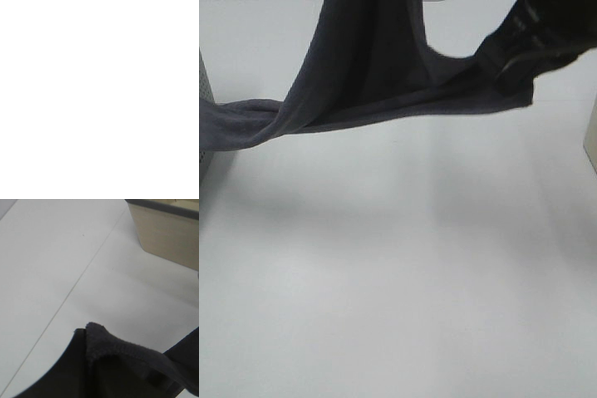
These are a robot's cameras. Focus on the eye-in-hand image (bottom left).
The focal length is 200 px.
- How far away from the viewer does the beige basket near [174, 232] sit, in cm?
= 48.5
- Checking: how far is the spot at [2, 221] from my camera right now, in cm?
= 99.0
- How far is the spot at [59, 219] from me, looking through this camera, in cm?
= 85.2
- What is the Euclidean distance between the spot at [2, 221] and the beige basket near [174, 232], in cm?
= 86.2
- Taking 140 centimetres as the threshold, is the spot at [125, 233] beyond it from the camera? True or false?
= False.
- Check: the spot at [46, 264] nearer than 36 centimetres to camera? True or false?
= False.
